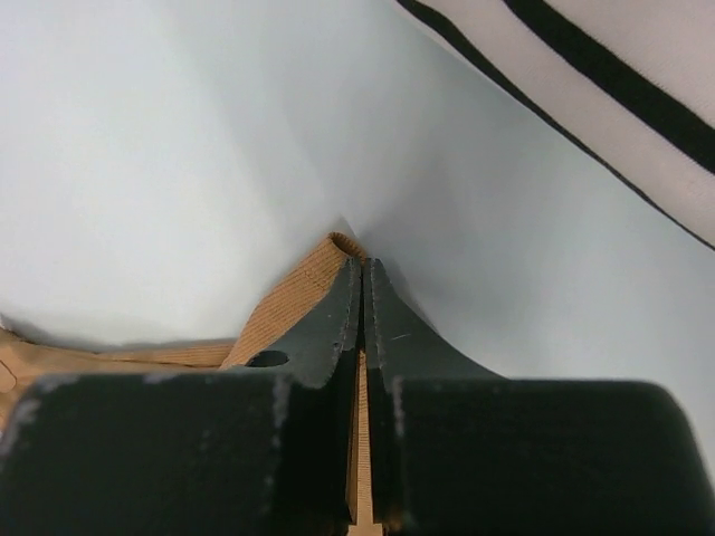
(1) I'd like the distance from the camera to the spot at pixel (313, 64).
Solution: approx. 12.3 centimeters
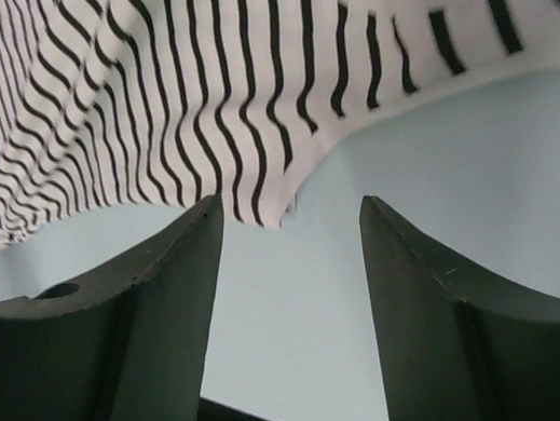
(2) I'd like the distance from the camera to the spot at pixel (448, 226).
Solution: approx. 19.2 centimeters
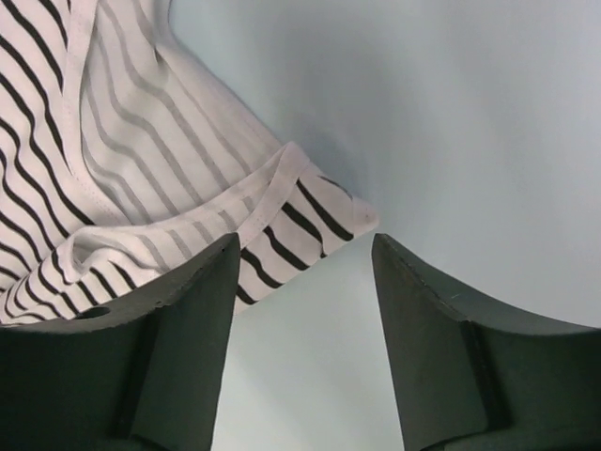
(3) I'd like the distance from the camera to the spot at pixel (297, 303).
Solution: approx. 21.9 centimeters
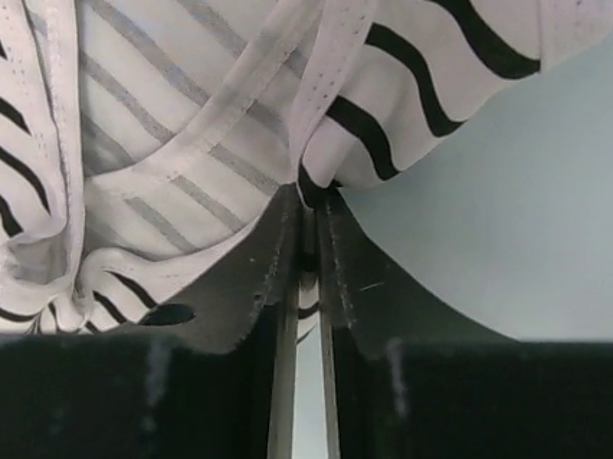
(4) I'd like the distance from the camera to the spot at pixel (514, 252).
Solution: approx. 14.0 centimeters
